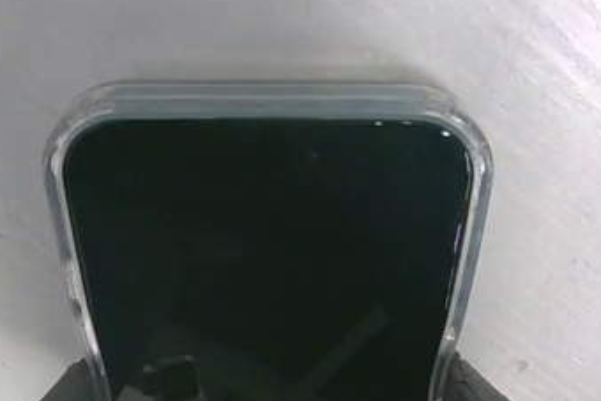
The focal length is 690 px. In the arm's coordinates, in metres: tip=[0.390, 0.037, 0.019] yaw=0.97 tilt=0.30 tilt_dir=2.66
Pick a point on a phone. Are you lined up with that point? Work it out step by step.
Phone: pixel (271, 239)
Going straight down, the gripper lands at: (280, 375)
Error right in the picture: about -0.001 m
Error up in the picture: about 0.037 m
Picture right, in the arm's axes = (cos(yaw), sin(yaw)) = (cos(0.97), sin(0.97)) = (0.565, 0.825)
Picture up, in the arm's axes = (-sin(yaw), cos(yaw)) = (-0.825, 0.565)
Move = error right * picture right + error up * picture up = -0.001 * (0.565, 0.825) + 0.037 * (-0.825, 0.565) = (-0.031, 0.020) m
Target = tip + move = (0.390, 0.037) + (-0.031, 0.020) = (0.359, 0.057) m
Distance to move = sqrt((-0.031)^2 + 0.020^2) = 0.037 m
Lined up (within 0.02 m)? 0.037 >= 0.02, so no
